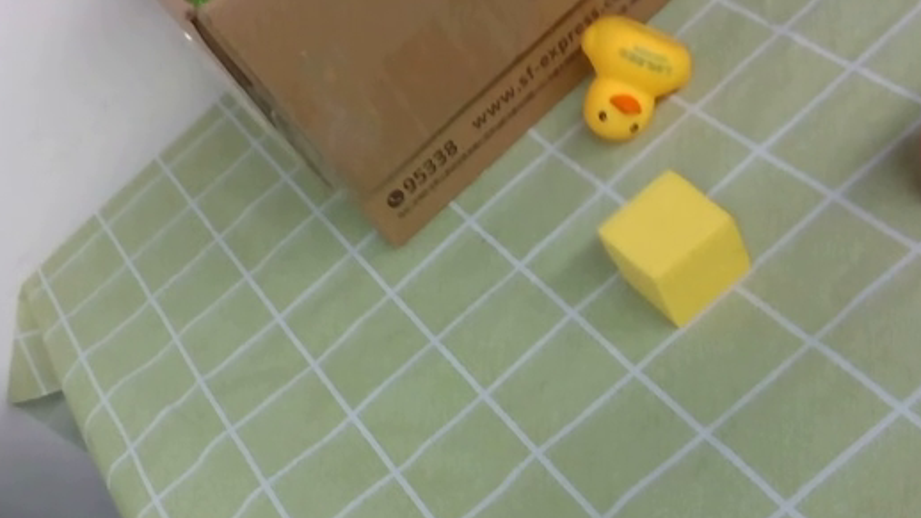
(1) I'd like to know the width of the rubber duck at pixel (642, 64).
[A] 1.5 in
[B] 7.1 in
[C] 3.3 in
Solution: [A] 1.5 in
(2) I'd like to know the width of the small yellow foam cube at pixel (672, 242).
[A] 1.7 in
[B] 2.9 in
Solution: [A] 1.7 in
